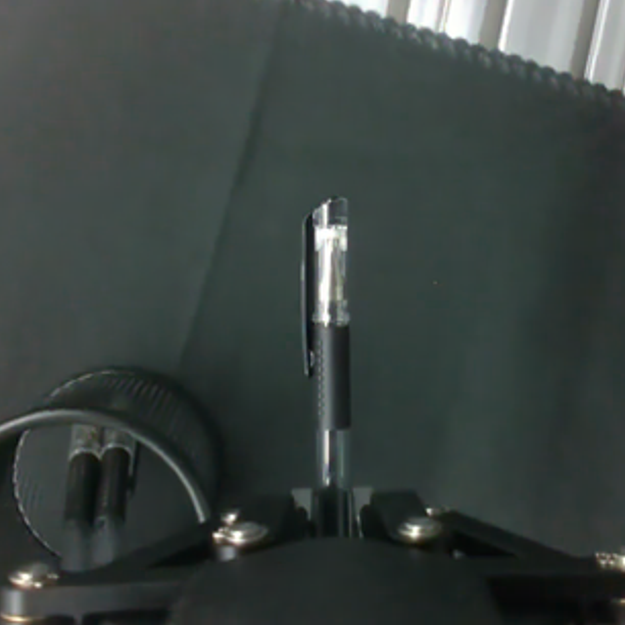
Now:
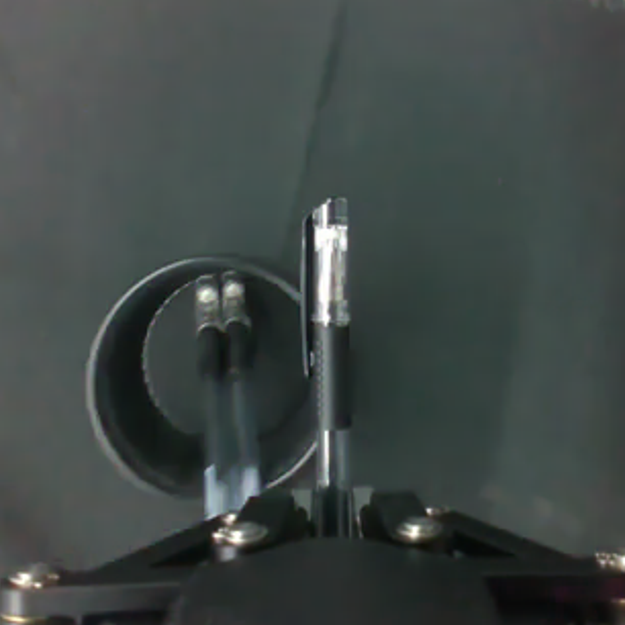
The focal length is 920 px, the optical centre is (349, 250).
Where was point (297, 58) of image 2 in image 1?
[212, 133]
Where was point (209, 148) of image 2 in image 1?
[106, 231]
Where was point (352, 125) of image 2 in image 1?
[270, 213]
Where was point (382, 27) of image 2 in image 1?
[312, 103]
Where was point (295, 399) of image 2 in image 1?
hidden
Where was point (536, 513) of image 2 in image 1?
out of view
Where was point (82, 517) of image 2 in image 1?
out of view
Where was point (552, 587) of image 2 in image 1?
on the gripper
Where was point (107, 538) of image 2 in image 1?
out of view
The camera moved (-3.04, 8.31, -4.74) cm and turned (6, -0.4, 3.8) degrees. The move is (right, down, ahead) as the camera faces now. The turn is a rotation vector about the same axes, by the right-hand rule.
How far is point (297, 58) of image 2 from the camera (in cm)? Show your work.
Match in image 1: (212, 133)
Lens distortion: small
Without the rotation = (212, 133) rotated by (-6, 0.4, -3.8) degrees = (215, 239)
Disparity in y = 239 - 58 = 181 px
Pixels from centre = 239 - 250 = -11 px
Depth = (focal length * move down - pixels from centre * move ahead) / disparity = (920 * 8.31 - (-11) * (-4.74)) / 181 = (7645.2 - 52.14) / 181 = 7593.06 / 181 = 42.0 cm
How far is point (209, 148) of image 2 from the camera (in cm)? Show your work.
Match in image 1: (106, 231)
Lens distortion: small
Without the rotation = (106, 231) rotated by (-6, 0.4, -3.8) degrees = (114, 343)
Disparity in y = 343 - 148 = 195 px
Pixels from centre = 343 - 250 = 93 px
Depth = (focal length * move down - pixels from centre * move ahead) / disparity = (920 * 8.31 - 93 * (-4.74)) / 195 = (7645.2 - (-440.82)) / 195 = 8086.02 / 195 = 41.5 cm
